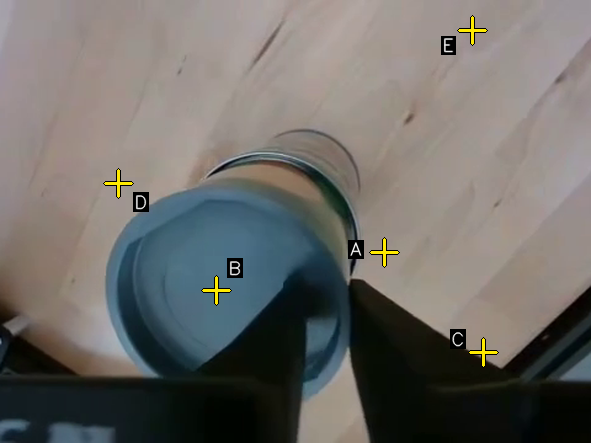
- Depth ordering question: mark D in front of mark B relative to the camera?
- no
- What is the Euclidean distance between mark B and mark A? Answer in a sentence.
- The distance from mark B to mark A is 15.9 centimeters.
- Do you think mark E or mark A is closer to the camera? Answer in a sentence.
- Mark E and mark A differ in depth, and the closer of them is mark E.
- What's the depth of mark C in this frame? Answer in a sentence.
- From where the picture was taken, mark C is about 25.8 centimeters away.
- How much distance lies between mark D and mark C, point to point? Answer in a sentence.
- The distance of mark D from mark C is about 25.7 centimeters.
